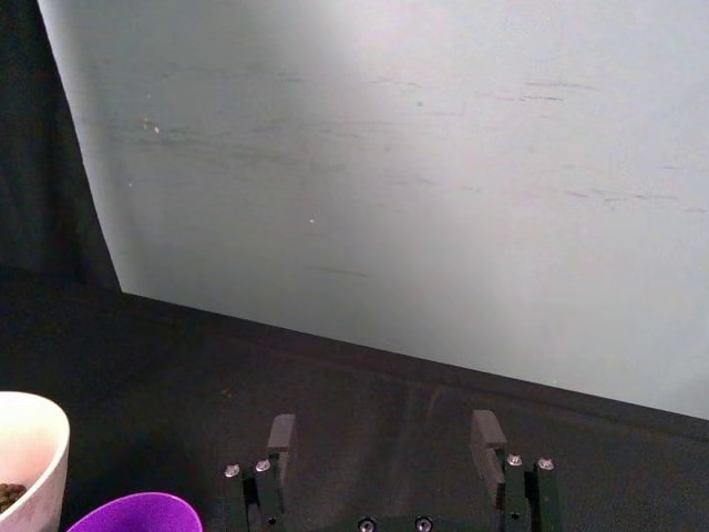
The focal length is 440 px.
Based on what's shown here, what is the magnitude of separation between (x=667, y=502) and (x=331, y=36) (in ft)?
2.23

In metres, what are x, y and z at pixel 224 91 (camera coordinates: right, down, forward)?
(-0.224, -0.303, 0.751)

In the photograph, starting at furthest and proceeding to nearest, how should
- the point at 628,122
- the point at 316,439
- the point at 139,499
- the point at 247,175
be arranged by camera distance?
the point at 247,175, the point at 628,122, the point at 316,439, the point at 139,499

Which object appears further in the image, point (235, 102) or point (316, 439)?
point (235, 102)

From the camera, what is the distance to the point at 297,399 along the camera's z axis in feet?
1.32

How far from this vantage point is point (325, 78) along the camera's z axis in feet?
2.25

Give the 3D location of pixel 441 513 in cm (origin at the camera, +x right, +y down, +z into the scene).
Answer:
(6.2, 17.4, 30.5)

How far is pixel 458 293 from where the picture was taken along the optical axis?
0.74 metres

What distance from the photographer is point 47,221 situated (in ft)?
2.73

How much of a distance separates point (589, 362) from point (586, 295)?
12.4 centimetres

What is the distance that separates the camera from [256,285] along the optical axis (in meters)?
0.88

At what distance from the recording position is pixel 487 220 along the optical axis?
0.68 m

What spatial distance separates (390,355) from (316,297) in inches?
15.24

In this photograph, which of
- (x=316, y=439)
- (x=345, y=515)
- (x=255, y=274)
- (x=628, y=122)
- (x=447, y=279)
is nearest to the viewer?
(x=345, y=515)

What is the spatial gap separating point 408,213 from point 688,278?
0.42 m

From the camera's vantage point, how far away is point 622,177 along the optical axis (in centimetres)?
60.3

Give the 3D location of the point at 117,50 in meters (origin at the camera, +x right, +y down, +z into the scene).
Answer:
(-0.432, -0.397, 0.793)

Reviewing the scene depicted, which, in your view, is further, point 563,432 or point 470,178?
point 470,178

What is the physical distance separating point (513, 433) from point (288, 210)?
0.55 meters

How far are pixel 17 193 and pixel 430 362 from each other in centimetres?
82.9

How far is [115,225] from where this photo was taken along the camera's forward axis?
37.20 inches

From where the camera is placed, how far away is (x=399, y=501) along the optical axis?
31.1 centimetres

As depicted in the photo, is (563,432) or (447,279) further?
(447,279)
